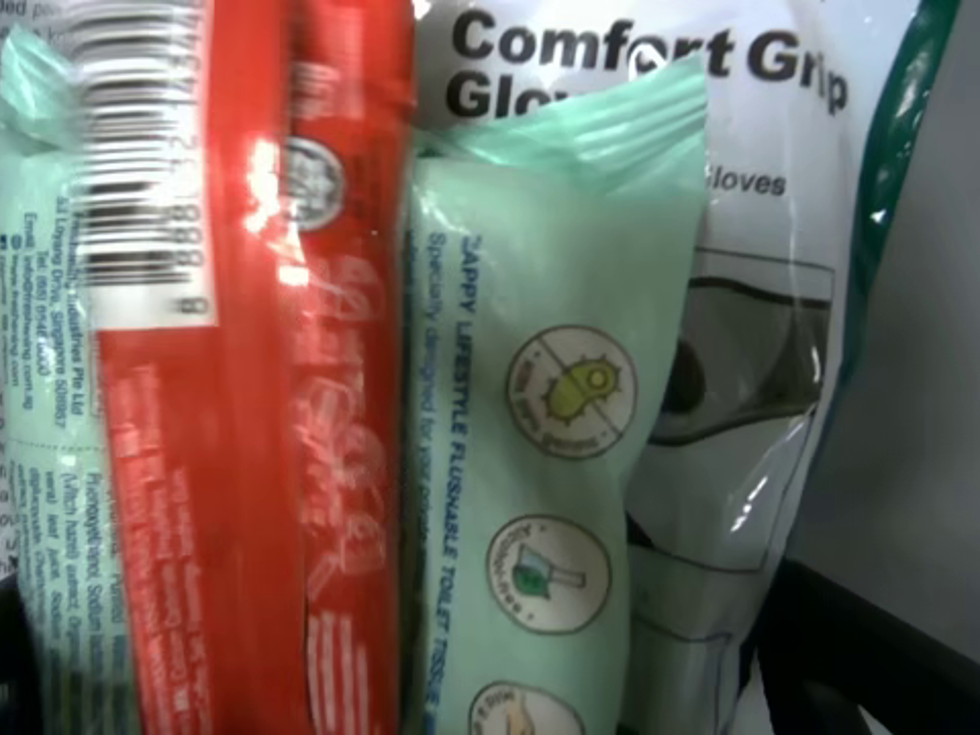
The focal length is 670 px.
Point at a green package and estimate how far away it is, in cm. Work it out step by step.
Location: (558, 192)
Endpoints: (409, 397), (662, 397)
Apparent size = 662 − 409 = 253 px
Actual size ≈ 2.4 cm
Distance from the camera = focal length × actual size / apparent size = 670 × 2.4 / 253 = 6.4 cm
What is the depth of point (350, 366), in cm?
6.1
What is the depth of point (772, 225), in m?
0.074
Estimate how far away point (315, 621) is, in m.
0.064
